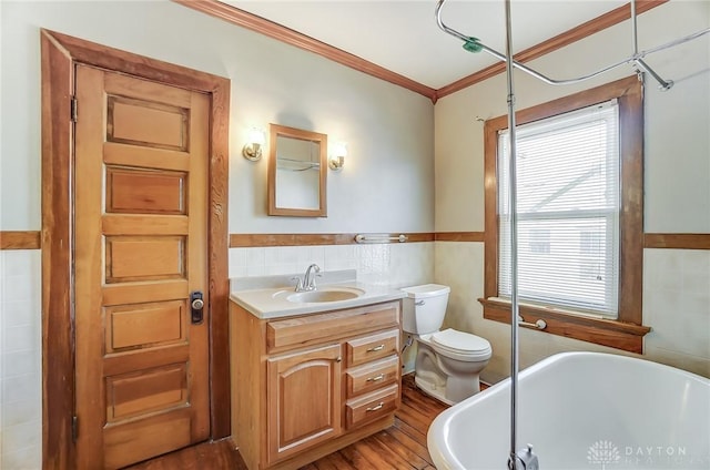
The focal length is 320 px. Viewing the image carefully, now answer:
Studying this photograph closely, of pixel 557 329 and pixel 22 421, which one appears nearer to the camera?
pixel 22 421

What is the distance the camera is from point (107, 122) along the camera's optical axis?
1.61 metres

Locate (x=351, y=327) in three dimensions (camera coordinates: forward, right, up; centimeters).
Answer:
(177, -2, -51)

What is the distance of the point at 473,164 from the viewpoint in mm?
2643

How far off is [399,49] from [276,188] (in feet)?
4.38

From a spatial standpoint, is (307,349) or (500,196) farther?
(500,196)

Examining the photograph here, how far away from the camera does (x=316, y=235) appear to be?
2244 mm

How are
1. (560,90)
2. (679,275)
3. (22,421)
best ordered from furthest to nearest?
(560,90)
(679,275)
(22,421)

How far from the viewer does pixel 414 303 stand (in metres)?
2.38

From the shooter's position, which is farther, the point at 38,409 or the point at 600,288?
the point at 600,288

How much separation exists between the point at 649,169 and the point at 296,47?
225 cm

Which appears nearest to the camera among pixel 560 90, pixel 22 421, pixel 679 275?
pixel 22 421

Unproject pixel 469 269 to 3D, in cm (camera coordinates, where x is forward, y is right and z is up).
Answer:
(268, 96, -29)

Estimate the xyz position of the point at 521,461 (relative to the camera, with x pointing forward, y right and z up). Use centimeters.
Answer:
(103, 54, -73)

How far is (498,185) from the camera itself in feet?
8.14

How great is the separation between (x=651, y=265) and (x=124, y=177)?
9.46 ft

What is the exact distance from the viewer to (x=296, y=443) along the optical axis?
1.60m

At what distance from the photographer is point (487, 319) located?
254cm

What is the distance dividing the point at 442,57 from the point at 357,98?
0.68m

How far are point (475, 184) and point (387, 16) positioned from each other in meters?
1.40

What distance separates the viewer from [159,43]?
5.58ft

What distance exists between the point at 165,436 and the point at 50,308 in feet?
2.94

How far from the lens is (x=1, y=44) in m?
1.37
